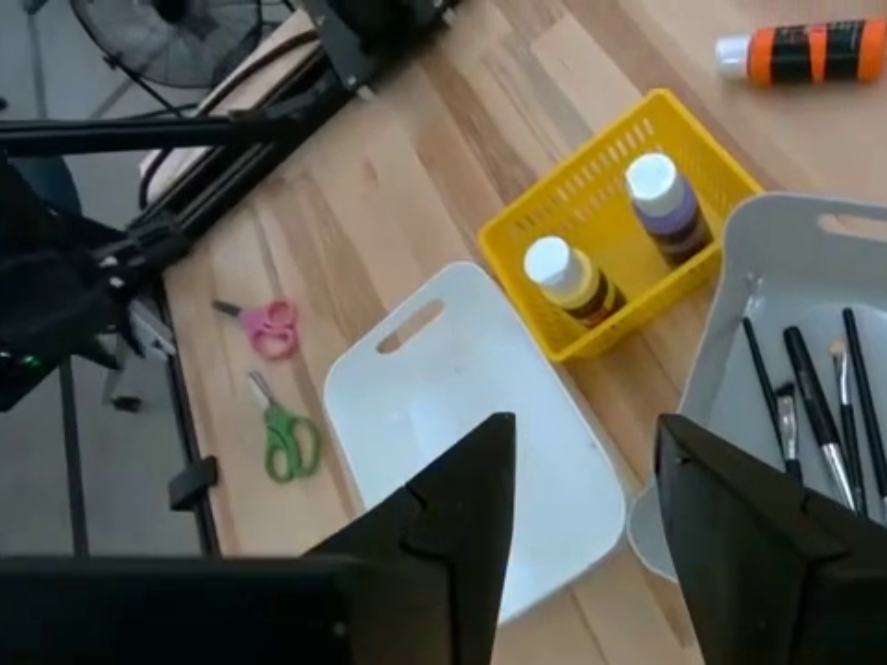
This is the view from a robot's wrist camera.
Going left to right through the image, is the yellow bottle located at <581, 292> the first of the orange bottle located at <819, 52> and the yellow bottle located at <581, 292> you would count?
Yes.
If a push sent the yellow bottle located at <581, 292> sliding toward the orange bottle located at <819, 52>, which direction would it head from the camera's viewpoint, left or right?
Right.
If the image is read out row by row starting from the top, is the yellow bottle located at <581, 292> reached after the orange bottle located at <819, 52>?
Yes.
